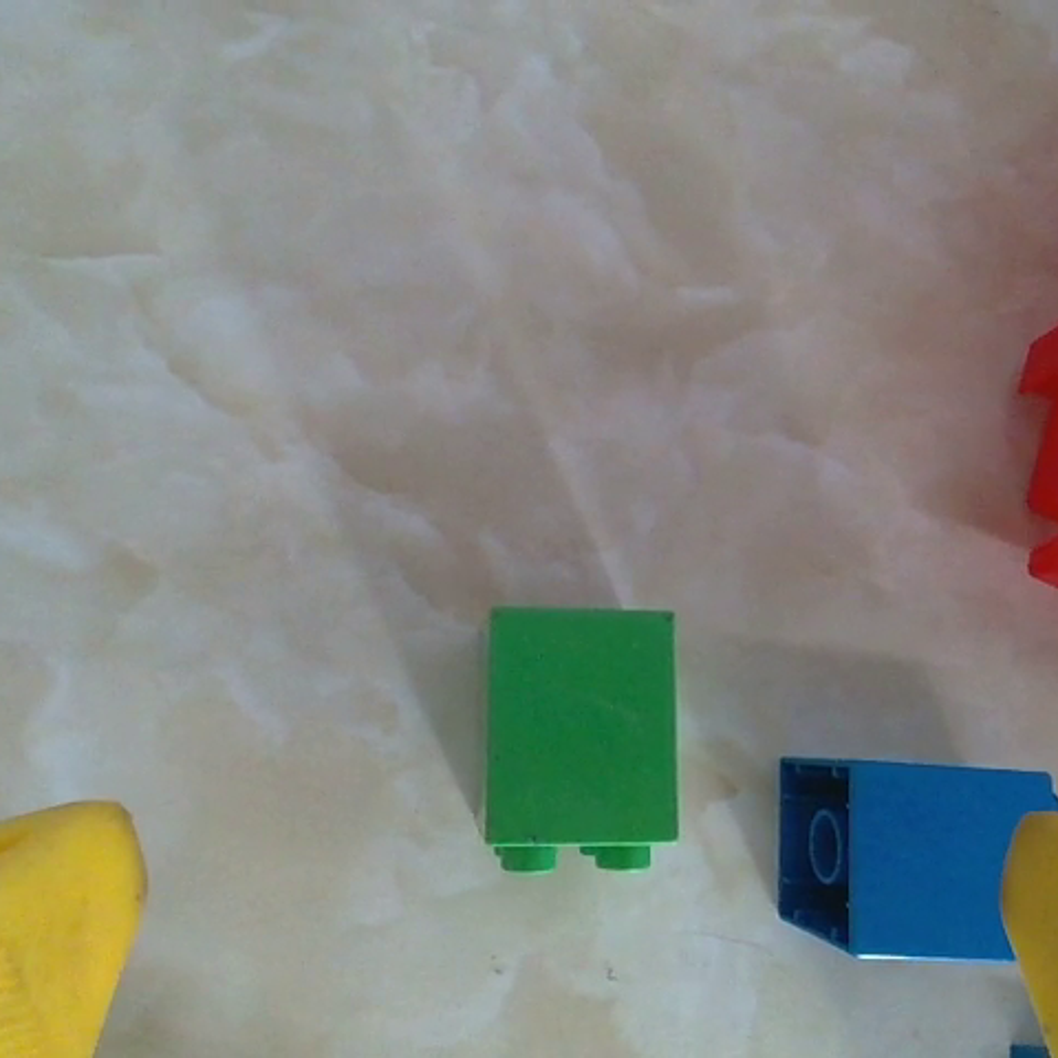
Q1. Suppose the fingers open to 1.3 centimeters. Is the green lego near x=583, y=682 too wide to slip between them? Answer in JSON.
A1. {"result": true}

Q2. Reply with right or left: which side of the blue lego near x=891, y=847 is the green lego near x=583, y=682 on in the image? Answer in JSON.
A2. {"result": "left"}

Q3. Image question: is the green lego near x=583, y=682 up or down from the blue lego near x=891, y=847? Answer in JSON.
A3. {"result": "up"}

